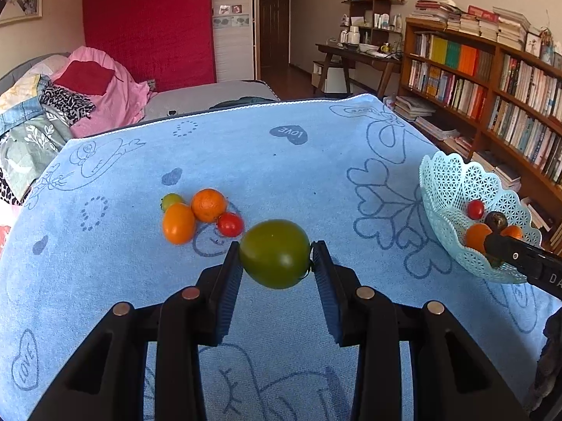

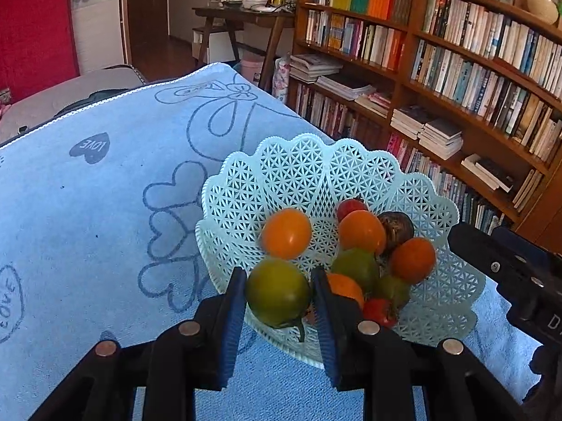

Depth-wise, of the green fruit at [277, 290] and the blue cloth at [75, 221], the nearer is the green fruit.
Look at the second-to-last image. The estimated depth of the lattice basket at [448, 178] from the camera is 11.0 inches.
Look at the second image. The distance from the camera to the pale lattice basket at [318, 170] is 10.5 inches.
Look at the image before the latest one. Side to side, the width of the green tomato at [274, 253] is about 1.3 inches.
